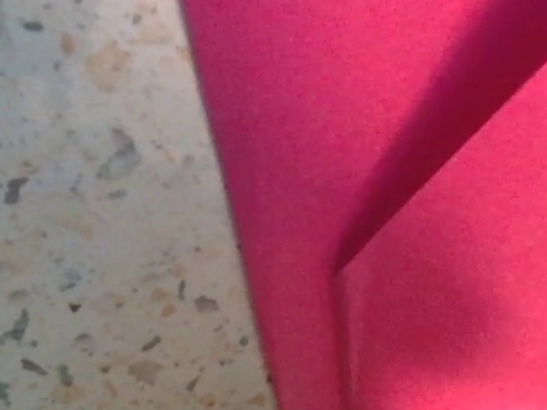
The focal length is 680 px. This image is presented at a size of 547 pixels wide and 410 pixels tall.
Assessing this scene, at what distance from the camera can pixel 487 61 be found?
0.243 ft

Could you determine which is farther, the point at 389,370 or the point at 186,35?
the point at 389,370

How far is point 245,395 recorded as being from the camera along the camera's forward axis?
83 millimetres

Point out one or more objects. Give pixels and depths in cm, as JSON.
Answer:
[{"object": "paper plane", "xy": [530, 176], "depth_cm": 8.1}]

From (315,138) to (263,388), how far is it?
0.105ft

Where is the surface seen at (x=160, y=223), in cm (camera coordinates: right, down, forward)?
(-1.2, 0.2, 7.1)

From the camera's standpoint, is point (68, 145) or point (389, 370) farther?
point (389, 370)

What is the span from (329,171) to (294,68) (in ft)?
0.039

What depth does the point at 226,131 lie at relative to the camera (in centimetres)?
7.0

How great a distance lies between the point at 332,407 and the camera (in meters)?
0.086

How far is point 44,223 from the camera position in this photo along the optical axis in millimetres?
66

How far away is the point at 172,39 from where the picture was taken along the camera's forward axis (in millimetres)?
65

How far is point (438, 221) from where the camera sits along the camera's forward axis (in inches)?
3.13

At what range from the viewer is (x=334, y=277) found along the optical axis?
0.079 m

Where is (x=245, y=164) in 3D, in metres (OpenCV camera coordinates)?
(-0.003, -0.004, 0.072)

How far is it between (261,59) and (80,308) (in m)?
0.031
